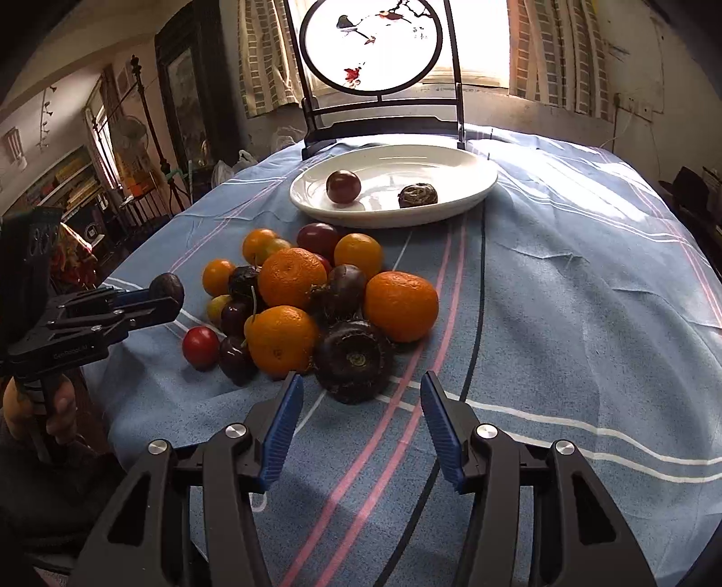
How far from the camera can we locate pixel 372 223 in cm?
24.1

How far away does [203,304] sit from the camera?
0.769 feet

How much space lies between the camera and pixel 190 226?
389 mm

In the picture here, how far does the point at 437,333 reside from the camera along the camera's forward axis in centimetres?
16.9

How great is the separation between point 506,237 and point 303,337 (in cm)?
20.4

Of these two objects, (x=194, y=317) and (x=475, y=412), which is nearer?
(x=475, y=412)

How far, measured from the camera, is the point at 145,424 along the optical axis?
0.12m

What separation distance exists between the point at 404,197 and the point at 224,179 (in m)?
1.28

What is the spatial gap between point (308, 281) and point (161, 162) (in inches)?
94.88

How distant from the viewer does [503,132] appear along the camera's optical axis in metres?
0.57

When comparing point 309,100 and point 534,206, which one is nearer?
point 534,206

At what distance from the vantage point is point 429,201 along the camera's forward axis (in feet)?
0.84

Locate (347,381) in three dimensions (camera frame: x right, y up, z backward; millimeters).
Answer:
(-8, -38, -138)

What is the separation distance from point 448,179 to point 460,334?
0.827ft

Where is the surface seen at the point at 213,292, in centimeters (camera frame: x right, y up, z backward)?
(-13.1, 1.3, -21.8)

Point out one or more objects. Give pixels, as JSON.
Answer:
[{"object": "black cable", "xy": [482, 316]}]

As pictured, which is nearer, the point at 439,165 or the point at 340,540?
the point at 340,540

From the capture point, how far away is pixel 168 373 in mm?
166
